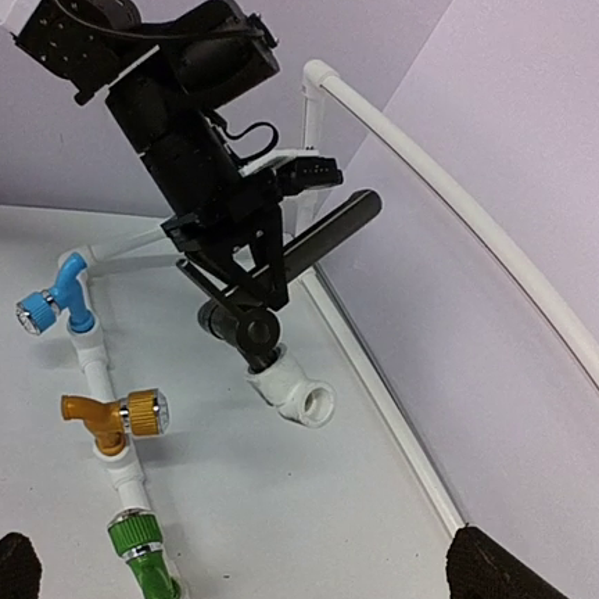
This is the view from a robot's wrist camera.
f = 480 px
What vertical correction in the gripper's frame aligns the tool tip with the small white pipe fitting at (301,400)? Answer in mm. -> 114 down
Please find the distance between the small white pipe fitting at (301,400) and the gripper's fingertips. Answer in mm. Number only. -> 249
